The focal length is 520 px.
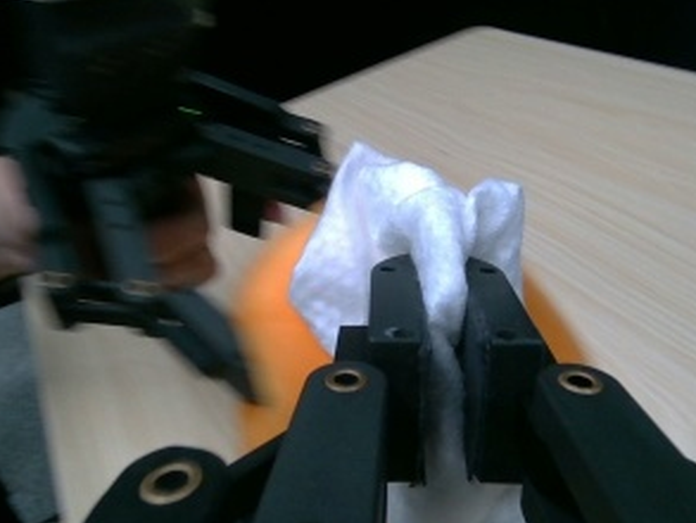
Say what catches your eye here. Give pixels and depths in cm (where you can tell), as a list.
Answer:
- wipe (412, 229): 10.3 cm
- ball (274, 319)

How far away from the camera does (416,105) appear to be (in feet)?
1.714

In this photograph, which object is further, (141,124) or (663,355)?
(663,355)

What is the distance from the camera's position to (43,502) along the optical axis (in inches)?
41.40

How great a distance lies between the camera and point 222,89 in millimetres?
202

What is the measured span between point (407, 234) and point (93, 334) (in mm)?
310

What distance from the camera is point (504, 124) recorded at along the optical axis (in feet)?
1.507

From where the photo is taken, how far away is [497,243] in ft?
0.394

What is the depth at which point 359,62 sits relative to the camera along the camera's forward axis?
0.726 meters

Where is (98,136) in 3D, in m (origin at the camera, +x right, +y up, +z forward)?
(-0.080, 0.040, 0.171)

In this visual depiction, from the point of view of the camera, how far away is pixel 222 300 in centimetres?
35.4

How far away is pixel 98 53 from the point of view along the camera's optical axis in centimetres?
16.6

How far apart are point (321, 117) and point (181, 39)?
1.219 feet

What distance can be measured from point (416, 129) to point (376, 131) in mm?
39

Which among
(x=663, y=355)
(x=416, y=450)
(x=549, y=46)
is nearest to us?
(x=416, y=450)

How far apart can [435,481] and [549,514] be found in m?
0.024

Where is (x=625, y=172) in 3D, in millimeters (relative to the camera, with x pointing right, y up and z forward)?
(207, 67, 371)

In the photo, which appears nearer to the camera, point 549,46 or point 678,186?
point 678,186
